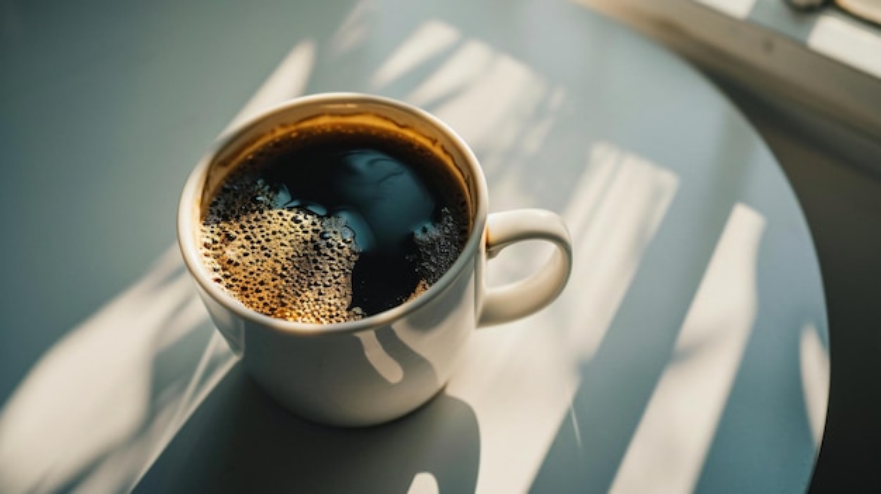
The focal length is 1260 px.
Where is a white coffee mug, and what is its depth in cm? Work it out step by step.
Location: (391, 335)
Edges: (200, 293), (569, 273)
Apparent size = √((569 − 200)² + (293 − 273)²) = 370 px
Real size ≈ 10.2 cm
Distance from the camera = focal length × real size / apparent size = 1260 × 10.2 / 370 = 34.7 cm
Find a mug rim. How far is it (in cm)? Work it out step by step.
Location: (313, 328)
Edges: (178, 232), (487, 199)
Apparent size = √((487 − 178)² + (232 − 199)²) = 311 px
Real size ≈ 8.5 cm
Distance from the camera = focal length × real size / apparent size = 1260 × 8.5 / 311 = 34.4 cm
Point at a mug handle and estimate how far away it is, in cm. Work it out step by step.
Location: (535, 282)
Edges: (507, 321), (542, 210)
Apparent size = √((542 − 507)² + (321 − 210)²) = 116 px
Real size ≈ 3.4 cm
Distance from the camera = focal length × real size / apparent size = 1260 × 3.4 / 116 = 36.9 cm
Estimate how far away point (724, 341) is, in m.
0.397
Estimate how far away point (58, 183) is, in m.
0.444
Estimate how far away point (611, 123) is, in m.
0.455
